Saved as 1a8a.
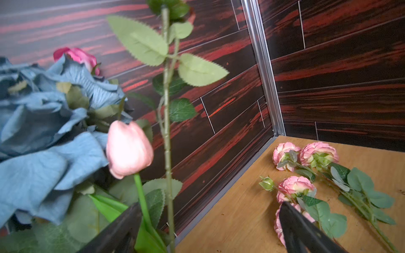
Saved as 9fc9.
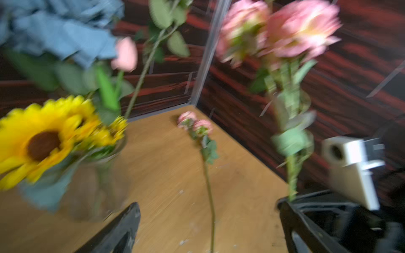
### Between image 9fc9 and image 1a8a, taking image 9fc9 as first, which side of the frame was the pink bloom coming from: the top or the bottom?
the top

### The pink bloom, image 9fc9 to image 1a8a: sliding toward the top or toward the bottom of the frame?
toward the bottom

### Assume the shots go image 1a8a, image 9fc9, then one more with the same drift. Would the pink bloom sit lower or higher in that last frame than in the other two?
higher

